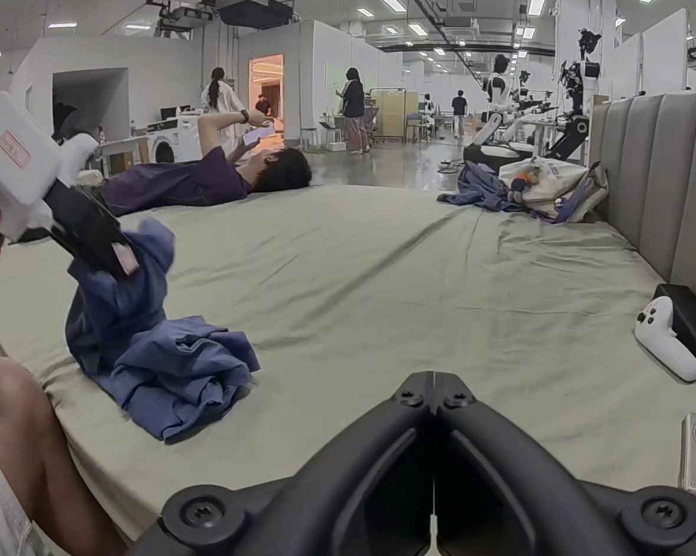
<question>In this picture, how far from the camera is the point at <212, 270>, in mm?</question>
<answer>About 603 millimetres</answer>
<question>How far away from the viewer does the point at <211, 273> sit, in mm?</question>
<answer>About 594 millimetres</answer>
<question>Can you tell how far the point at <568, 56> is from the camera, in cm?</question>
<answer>About 394.7 centimetres</answer>
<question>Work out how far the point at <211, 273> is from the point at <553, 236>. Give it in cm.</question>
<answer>About 70.8 centimetres</answer>
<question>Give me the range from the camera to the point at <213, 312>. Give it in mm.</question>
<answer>About 475 millimetres</answer>
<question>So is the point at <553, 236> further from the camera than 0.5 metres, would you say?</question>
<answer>Yep</answer>
